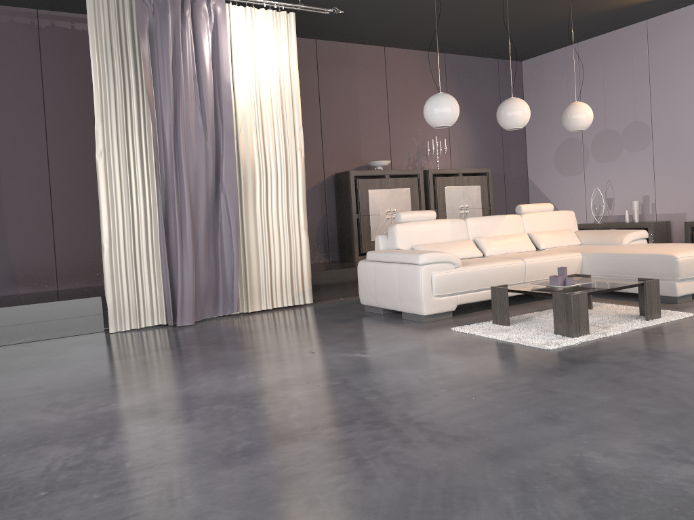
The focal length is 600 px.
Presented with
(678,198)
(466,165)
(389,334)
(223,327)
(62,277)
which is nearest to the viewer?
(389,334)

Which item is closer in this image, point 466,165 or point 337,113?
point 337,113

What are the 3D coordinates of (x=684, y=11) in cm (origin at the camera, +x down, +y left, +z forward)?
(-251, -386, 688)

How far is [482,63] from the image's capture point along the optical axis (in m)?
8.61

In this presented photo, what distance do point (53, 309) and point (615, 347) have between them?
4.18m

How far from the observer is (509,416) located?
2.43m

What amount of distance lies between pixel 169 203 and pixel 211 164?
1.66ft

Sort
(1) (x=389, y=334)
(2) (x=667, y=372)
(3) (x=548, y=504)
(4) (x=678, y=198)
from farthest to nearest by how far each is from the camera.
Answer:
(4) (x=678, y=198), (1) (x=389, y=334), (2) (x=667, y=372), (3) (x=548, y=504)

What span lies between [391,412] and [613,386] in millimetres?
1034

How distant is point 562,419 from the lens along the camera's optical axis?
2.36 m

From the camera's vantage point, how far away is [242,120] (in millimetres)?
5541

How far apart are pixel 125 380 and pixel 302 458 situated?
5.42 ft

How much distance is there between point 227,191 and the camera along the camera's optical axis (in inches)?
209

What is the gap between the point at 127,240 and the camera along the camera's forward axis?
5.03 meters

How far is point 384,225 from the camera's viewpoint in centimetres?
723

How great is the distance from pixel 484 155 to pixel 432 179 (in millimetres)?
1392

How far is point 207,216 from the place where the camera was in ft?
17.2

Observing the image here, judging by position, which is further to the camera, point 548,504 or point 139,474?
point 139,474

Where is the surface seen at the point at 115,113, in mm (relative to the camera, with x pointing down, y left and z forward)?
(-971, 1920, 4981)

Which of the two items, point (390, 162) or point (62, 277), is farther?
point (390, 162)

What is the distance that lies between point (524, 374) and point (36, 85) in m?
5.16

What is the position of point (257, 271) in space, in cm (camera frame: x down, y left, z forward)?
(39, 84, 560)

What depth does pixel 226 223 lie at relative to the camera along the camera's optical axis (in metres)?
5.33
